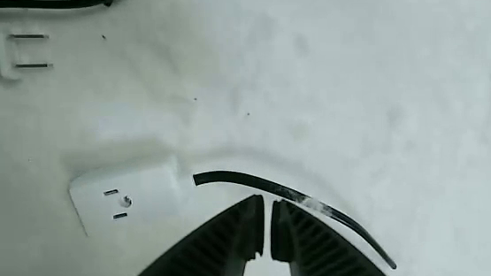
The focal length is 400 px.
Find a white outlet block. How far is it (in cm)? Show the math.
Location: (133, 194)
Edge pixels: (75, 207), (178, 183)
Size in pixels = sqrt((178 - 75)^2 + (207 - 183)^2) = 106 px
True size ≈ 5.5 cm
Distance from the camera = focal length * true size / size in pixels = 400 * 5.5 / 106 = 20.8 cm
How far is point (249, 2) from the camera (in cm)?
17.5
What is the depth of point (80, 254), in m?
0.218
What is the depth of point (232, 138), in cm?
19.5
